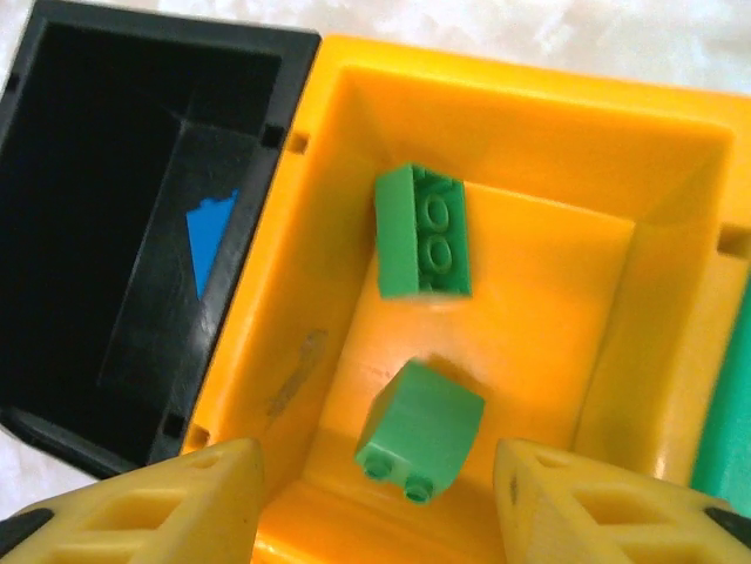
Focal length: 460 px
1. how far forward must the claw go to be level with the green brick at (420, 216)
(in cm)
Roughly 9.5 cm ahead of the tips.
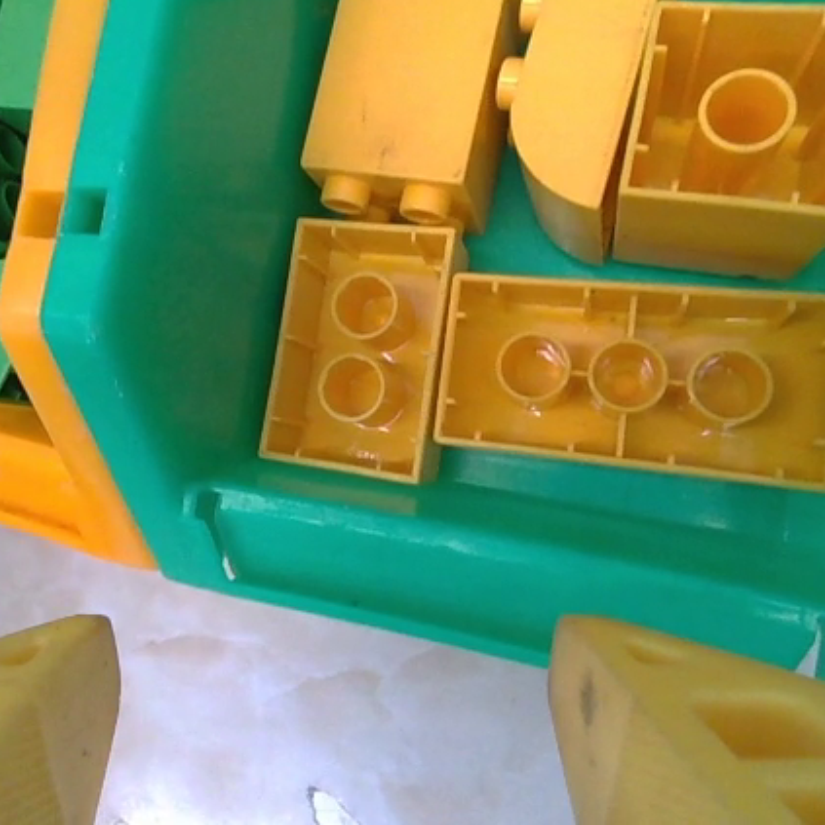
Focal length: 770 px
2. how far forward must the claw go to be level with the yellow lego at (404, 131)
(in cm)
Roughly 7.6 cm ahead of the tips.
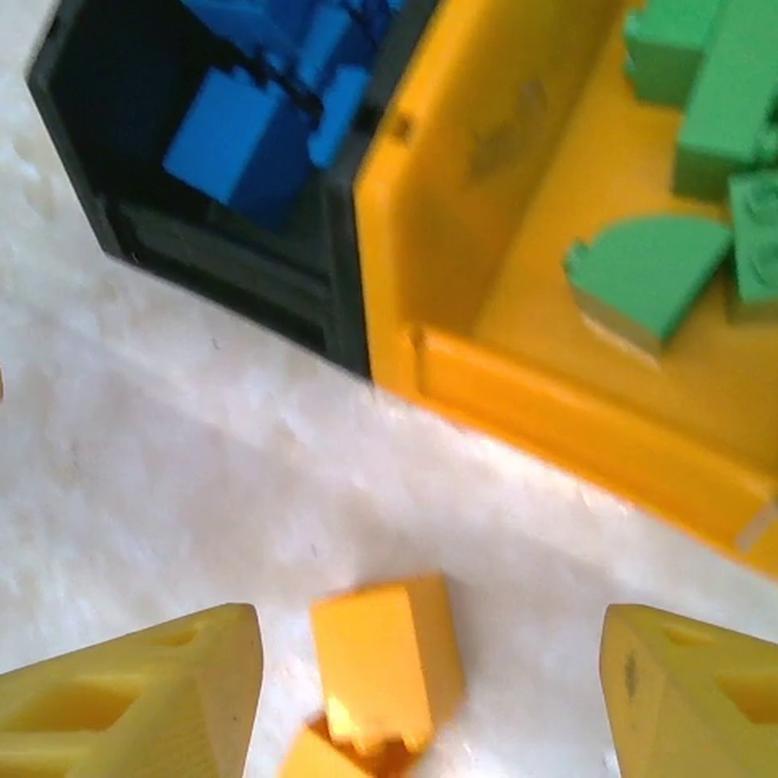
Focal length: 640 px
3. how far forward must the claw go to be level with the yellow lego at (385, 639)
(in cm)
Roughly 6.2 cm ahead of the tips.
